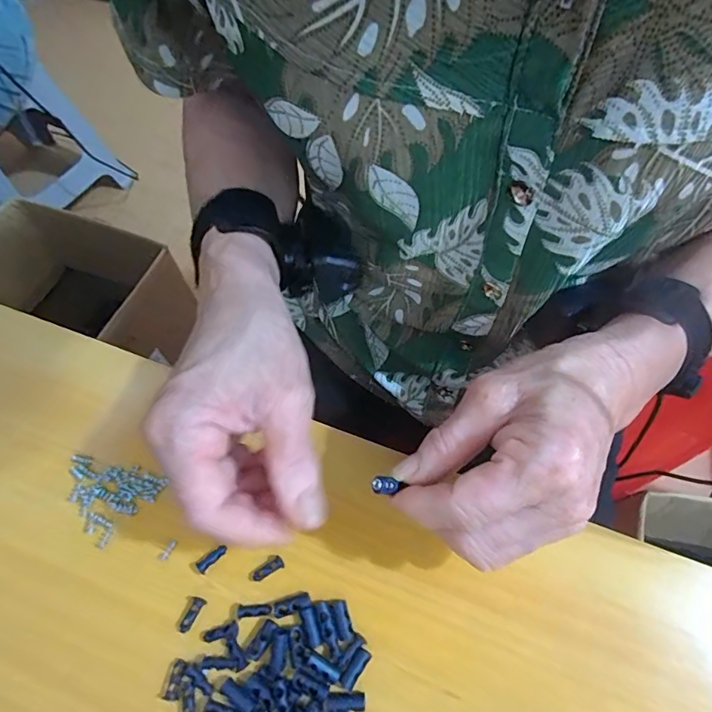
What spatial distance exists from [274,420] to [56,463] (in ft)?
0.566

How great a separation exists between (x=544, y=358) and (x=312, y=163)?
5.95 inches

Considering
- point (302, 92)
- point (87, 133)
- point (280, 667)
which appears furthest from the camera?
point (87, 133)

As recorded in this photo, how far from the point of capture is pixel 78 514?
278 millimetres

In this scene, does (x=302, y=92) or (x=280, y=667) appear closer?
(x=302, y=92)

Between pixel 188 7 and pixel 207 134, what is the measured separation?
0.224ft

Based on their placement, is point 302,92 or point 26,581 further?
point 26,581

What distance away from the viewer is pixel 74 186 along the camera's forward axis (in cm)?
105.1

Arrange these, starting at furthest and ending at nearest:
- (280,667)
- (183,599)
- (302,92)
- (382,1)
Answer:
(183,599), (280,667), (302,92), (382,1)

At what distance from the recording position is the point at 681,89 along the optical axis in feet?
0.505

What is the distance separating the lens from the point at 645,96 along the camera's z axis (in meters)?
0.160

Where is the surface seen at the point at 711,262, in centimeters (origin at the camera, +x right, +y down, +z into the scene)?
(19.2, -5.1, 23.7)

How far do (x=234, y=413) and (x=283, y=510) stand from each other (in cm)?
4.8

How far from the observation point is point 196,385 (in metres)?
0.204

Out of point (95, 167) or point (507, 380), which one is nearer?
point (507, 380)

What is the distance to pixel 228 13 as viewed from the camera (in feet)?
0.662

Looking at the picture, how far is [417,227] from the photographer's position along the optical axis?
0.851ft

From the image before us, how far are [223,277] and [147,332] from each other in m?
0.489

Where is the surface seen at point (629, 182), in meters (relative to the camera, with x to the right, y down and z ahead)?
(0.110, -0.070, 0.180)

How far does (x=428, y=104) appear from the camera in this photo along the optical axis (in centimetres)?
19.5

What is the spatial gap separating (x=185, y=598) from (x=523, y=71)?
29.1cm

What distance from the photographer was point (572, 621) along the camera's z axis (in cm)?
23.4

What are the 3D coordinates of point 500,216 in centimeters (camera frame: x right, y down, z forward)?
(7.4, -7.0, 23.3)
